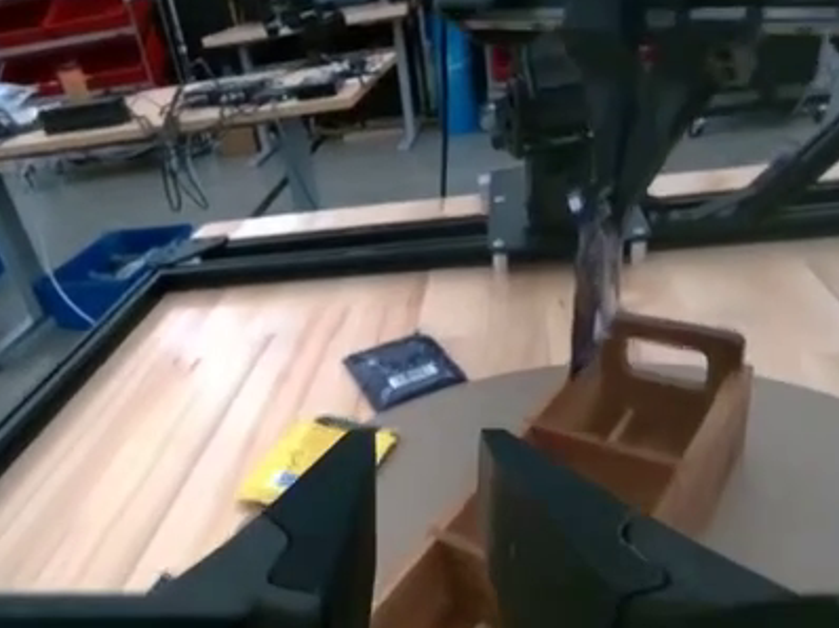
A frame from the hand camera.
Operator: Lateral shift needed to align the end effector with the wooden box near <641, 426>, in cm? Leave out the unit. Positive means right.
Robot: 13.0
Operator: What's the distance from the claw tips to the dark blue packet near <401, 369>, in cm? Leave out the unit.
Robot: 34.0
Operator: Robot self-check: advance 10 cm in gripper direction; still short of the wooden box near <641, 426>? Yes or no?
Robot: yes
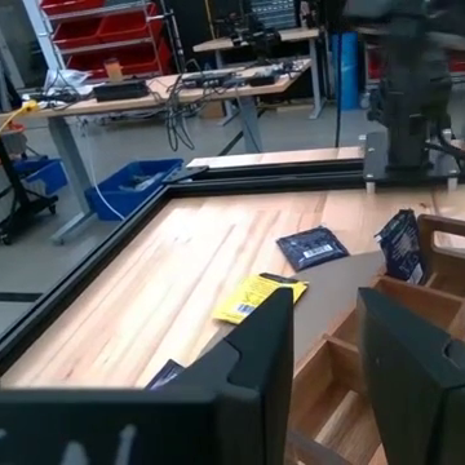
Operator: Lateral shift needed to align the end effector with the wooden box near <332, 426>, in cm? Leave out the unit. Positive means right.
Robot: 1.7
Operator: What's the distance from the claw tips to the dark blue packet near <313, 247>, in cm? Leave out the unit.
Robot: 35.4
Operator: Robot self-check: advance 8 cm in gripper direction; still short of the wooden box near <332, 426>? Yes or no?
Robot: yes
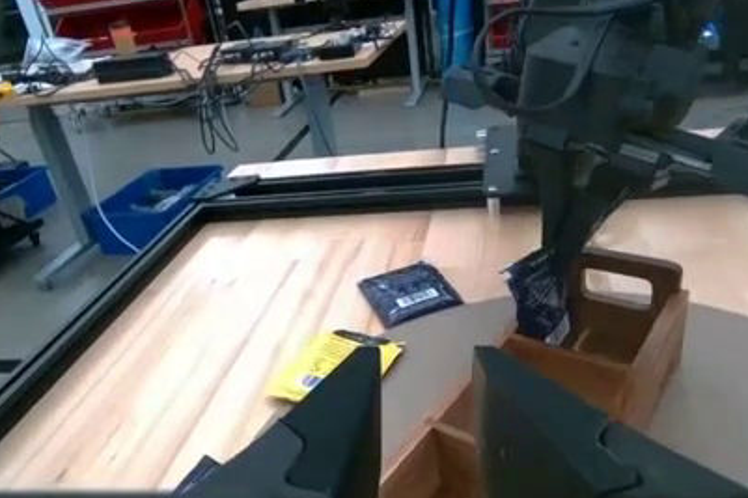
Operator: What's the distance from the claw tips to the dark blue packet near <409, 293>, in cm? Leave out the unit.
Robot: 35.5
